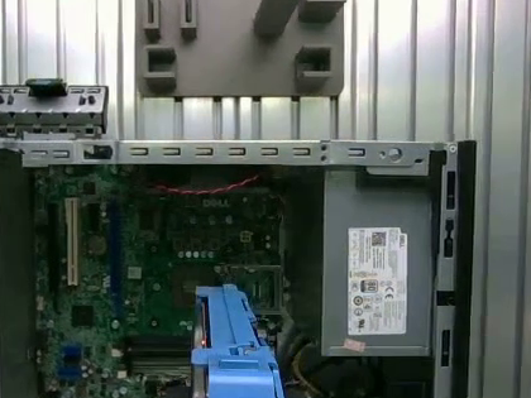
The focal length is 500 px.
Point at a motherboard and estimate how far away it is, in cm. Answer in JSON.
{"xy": [128, 236], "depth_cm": 49.8}
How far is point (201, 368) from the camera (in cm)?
14.8
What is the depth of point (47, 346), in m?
0.504
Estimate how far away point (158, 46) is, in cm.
46.1
